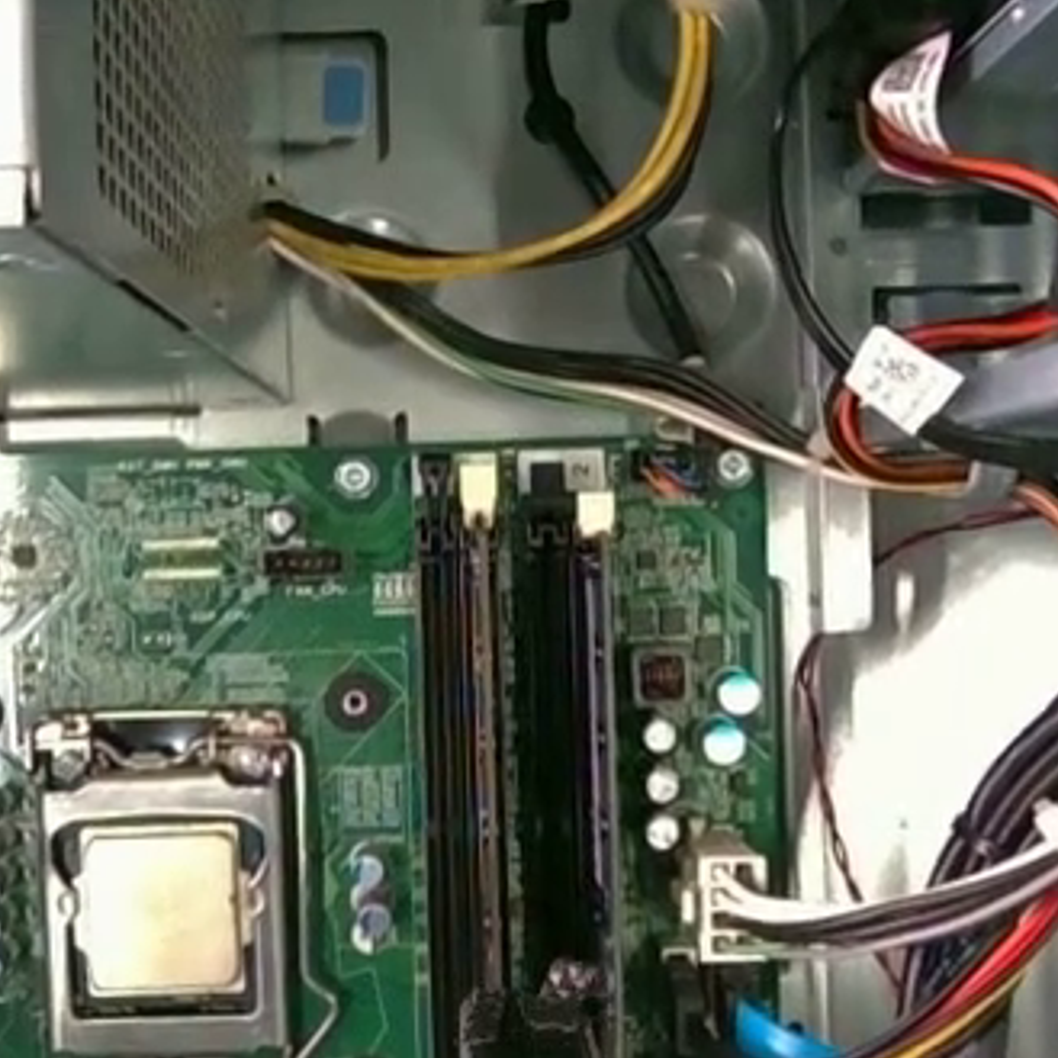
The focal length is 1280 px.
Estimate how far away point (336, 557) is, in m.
0.244
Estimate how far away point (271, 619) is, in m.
0.249
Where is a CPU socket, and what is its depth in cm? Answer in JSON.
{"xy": [165, 805], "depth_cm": 24.4}
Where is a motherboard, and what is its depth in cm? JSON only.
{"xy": [14, 828], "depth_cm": 24.8}
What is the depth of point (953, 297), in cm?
25.1
